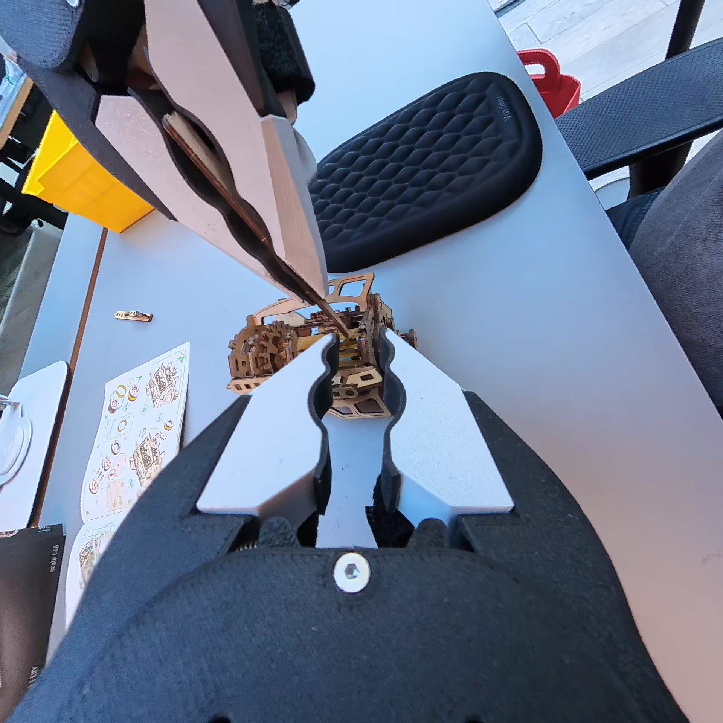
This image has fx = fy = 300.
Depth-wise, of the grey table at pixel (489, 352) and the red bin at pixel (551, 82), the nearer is the grey table.
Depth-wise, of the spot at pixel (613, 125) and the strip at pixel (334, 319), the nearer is the strip at pixel (334, 319).
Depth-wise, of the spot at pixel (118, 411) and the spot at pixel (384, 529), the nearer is the spot at pixel (384, 529).
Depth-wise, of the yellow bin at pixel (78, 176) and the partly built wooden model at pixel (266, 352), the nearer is the partly built wooden model.
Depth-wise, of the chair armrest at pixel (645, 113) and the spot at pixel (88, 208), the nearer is the chair armrest at pixel (645, 113).
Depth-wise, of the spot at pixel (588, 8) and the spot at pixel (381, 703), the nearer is the spot at pixel (381, 703).
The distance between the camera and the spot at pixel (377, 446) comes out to 20 cm.
